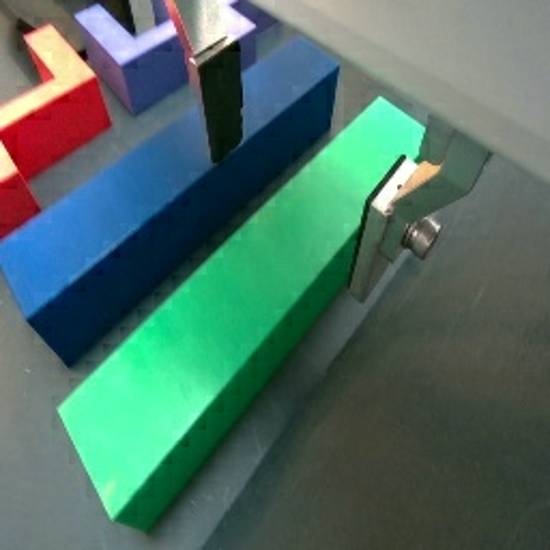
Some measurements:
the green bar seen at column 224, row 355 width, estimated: 0.052 m
